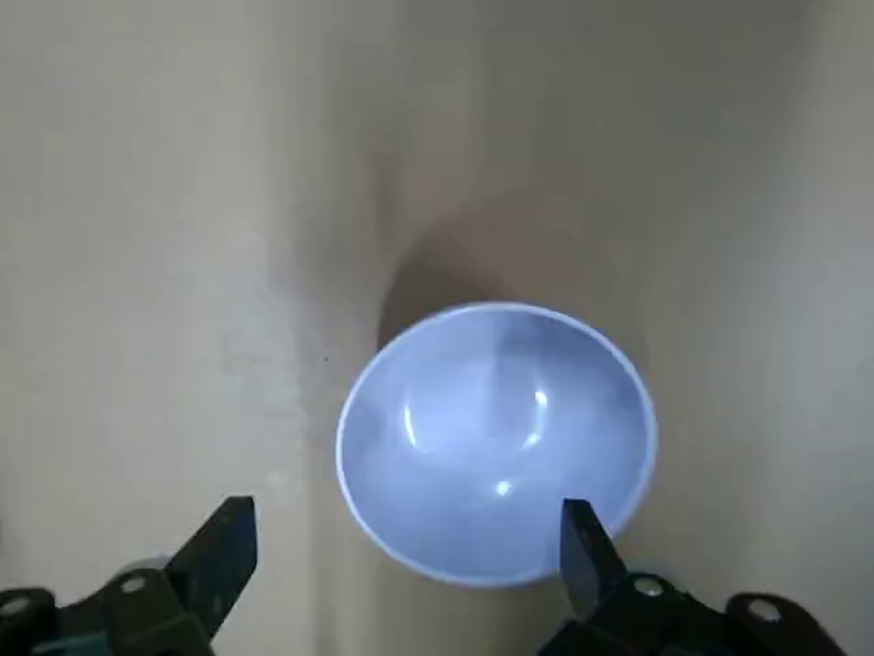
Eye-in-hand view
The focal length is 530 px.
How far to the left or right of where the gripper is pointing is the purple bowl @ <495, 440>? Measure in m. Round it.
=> Right: 0.04 m.
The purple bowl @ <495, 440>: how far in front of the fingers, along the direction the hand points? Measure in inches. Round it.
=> 5 in.
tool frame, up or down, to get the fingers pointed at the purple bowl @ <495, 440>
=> Down.
